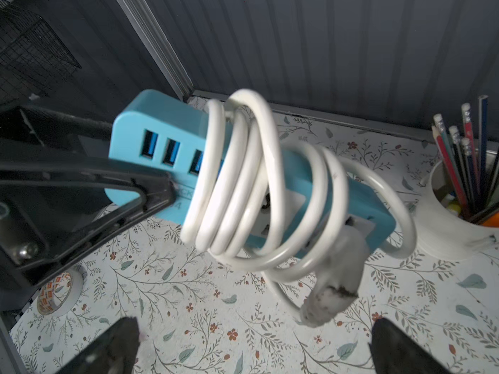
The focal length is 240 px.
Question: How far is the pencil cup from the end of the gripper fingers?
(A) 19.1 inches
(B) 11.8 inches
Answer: (B) 11.8 inches

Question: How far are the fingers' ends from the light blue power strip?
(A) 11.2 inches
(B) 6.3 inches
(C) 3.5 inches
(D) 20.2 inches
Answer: (C) 3.5 inches

